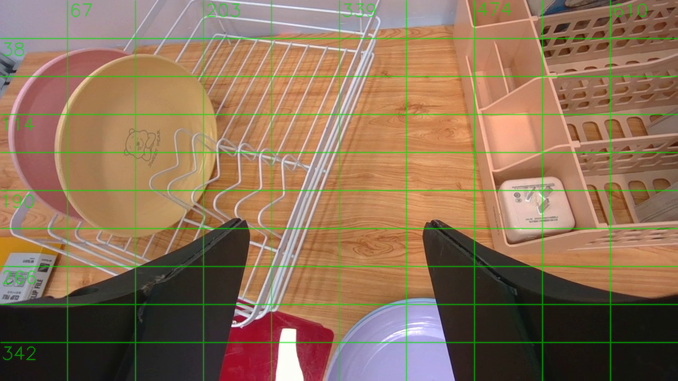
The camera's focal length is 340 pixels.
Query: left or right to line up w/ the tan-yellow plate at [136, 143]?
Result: left
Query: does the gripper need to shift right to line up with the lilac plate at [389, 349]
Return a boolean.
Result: true
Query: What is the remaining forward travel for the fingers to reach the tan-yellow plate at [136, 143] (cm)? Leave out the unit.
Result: 19.5
